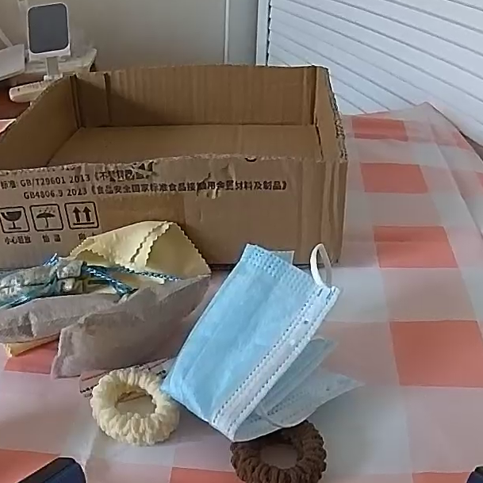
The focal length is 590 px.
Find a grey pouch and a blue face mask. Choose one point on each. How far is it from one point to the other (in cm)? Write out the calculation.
Grey pouch: at (119, 335), depth ≈ 28.6 cm
Blue face mask: at (247, 372), depth ≈ 26.6 cm
Gap across the image ≈ 6.7 cm
Depth gap = 28.6 - 26.6 = 2.0 cm
Distance = √(gap across the image² + depth gap²) = √(6.7² + 2.0²) = 7.0 cm
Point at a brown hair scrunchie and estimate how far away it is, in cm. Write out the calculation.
Location: (281, 482)
Edge pixels: (239, 477), (325, 451)
Size in pixels = √((325 - 239)² + (477 - 451)²) = 90 px
True size ≈ 4.0 cm
Distance from the camera = focal length × true size / size in pixels = 590 × 4.0 / 90 = 26.2 cm
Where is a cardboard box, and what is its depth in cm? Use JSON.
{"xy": [140, 128], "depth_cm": 55.1}
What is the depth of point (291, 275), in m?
0.285
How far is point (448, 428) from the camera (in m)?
0.289
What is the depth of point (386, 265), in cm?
39.8
